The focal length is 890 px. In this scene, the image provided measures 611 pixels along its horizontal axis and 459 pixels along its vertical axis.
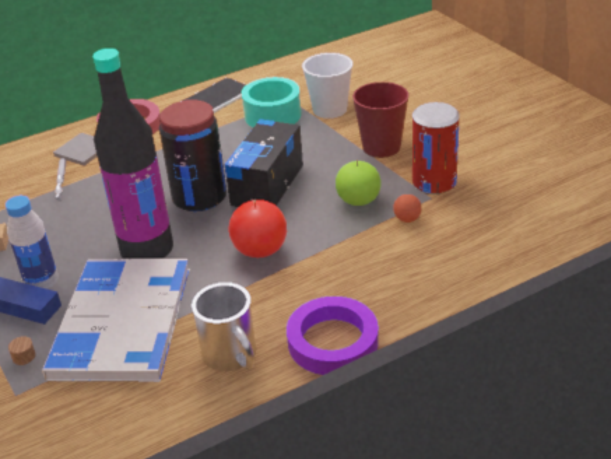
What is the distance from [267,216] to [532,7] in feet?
2.287

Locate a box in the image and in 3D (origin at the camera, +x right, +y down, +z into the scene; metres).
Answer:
[264,164], at (-0.058, -0.093, 1.265)

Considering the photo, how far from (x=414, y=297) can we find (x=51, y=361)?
45.3cm

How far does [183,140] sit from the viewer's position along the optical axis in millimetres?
1230

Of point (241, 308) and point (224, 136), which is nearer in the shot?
point (241, 308)

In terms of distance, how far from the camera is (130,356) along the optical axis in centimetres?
106.0

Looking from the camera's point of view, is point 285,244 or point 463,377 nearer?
point 463,377

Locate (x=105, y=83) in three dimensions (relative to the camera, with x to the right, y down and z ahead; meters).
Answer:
(-0.245, -0.179, 1.077)

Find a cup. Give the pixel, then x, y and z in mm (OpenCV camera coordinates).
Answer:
(381, 122), at (115, -162, 1344)

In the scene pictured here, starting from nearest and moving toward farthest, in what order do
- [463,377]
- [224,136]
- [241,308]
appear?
1. [463,377]
2. [241,308]
3. [224,136]

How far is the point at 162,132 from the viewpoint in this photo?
1.246 meters

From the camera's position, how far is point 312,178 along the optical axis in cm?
136.2

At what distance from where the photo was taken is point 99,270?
1.189 meters

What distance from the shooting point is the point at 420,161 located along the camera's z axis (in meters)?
1.281

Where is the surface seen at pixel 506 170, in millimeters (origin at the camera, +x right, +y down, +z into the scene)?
(305, -90, 1348)

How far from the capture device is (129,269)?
3.897 ft

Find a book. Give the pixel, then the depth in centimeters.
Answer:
(119, 321), 110.9 centimeters

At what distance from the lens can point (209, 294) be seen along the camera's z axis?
1060 mm

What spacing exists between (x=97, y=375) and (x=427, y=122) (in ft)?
1.827

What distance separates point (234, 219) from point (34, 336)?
29.5 cm
